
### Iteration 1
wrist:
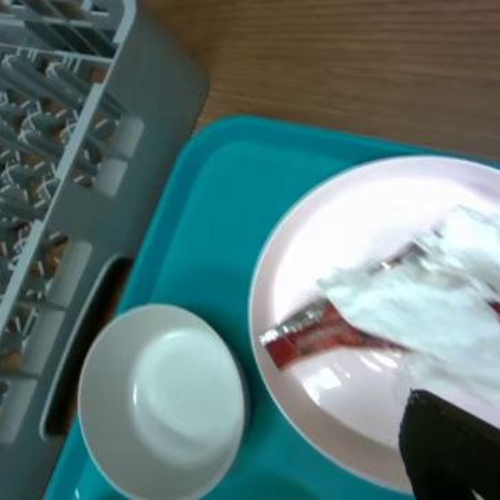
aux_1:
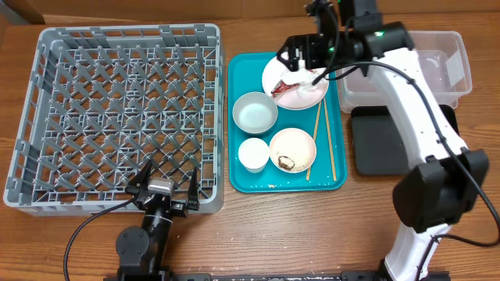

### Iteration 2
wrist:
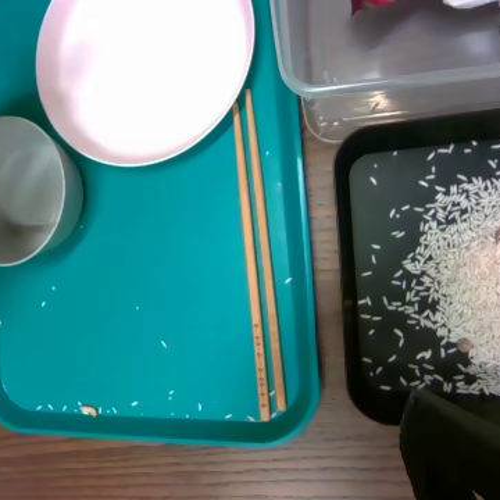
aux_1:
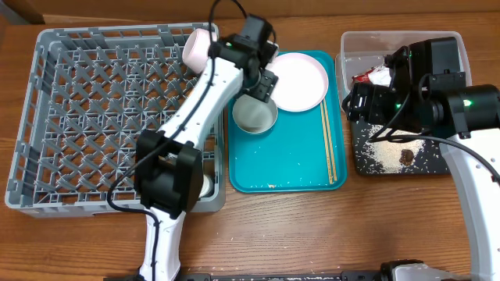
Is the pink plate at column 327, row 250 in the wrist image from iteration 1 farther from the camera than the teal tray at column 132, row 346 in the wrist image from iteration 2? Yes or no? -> no
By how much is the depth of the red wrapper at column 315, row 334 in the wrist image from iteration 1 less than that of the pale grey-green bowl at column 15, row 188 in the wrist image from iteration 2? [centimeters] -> 15
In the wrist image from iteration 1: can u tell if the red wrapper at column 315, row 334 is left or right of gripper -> right
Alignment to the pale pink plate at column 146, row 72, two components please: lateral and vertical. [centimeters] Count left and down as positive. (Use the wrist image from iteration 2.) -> [3, -5]
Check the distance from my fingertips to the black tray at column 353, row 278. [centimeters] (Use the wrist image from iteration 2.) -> 25
